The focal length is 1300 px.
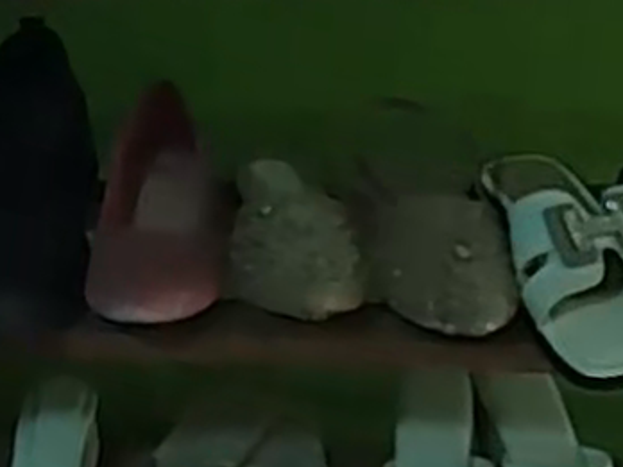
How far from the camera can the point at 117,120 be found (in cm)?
88.6

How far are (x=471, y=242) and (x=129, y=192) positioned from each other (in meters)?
0.235

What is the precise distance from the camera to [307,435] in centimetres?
96.9

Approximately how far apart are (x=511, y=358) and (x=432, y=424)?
0.626 ft

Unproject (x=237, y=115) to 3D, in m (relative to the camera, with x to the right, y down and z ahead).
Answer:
(-0.053, -0.083, 0.932)

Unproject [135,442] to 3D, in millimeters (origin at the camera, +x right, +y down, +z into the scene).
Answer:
(-135, 161, 986)

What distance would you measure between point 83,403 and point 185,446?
0.083 m

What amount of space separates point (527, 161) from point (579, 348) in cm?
19.4

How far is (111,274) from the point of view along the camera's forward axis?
2.369ft

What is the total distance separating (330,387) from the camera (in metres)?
0.970

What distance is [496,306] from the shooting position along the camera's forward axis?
0.685m

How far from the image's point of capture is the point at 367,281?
74.1 centimetres

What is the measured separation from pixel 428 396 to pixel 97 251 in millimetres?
285

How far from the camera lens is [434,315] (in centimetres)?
69.9

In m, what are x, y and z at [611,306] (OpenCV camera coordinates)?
(0.160, 0.040, 0.719)

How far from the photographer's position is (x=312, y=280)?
68.8 centimetres

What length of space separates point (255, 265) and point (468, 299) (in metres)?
0.120

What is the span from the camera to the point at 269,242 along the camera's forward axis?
72.4 cm
